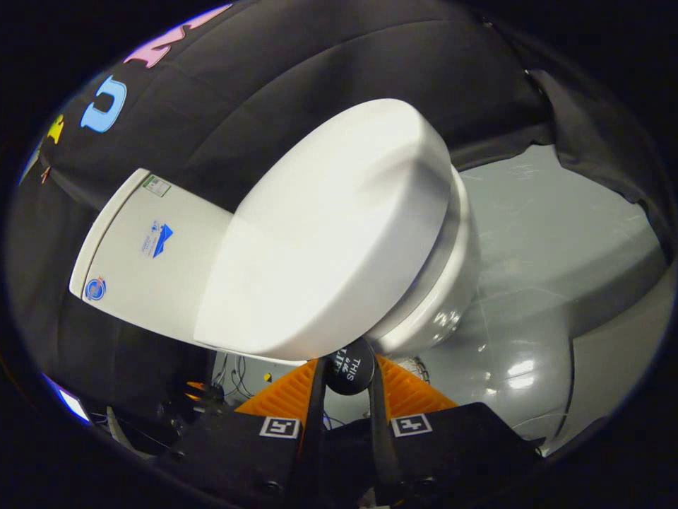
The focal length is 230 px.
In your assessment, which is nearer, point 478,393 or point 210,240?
point 478,393

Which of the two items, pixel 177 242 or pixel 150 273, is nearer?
pixel 150 273

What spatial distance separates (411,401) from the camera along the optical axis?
0.080m

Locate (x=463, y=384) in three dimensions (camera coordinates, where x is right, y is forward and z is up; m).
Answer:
(0.222, 0.307, -0.265)

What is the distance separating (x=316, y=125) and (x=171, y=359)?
1.480 metres

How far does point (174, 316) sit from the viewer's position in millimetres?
345

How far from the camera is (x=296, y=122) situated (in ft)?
1.731

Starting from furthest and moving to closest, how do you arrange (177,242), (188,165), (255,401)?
(188,165) → (177,242) → (255,401)

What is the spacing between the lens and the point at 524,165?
36.8 centimetres

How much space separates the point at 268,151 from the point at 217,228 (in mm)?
318

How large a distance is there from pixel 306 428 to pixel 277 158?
2.396ft

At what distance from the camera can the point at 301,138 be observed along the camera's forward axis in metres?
0.574

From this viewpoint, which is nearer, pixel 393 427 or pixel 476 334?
pixel 393 427

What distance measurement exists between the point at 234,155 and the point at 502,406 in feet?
3.238

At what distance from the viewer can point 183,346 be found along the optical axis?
3.530 ft

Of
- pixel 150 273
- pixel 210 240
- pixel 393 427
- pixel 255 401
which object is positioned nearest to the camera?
pixel 393 427

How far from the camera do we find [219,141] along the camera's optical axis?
1.865ft

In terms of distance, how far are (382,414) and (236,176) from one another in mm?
826

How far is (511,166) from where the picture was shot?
1.284 ft

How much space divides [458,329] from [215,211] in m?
0.619

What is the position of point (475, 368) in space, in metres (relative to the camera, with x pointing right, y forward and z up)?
(0.240, 0.308, -0.229)

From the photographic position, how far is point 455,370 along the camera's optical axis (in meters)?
0.330

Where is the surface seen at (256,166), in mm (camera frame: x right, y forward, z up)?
(-268, 665, 327)
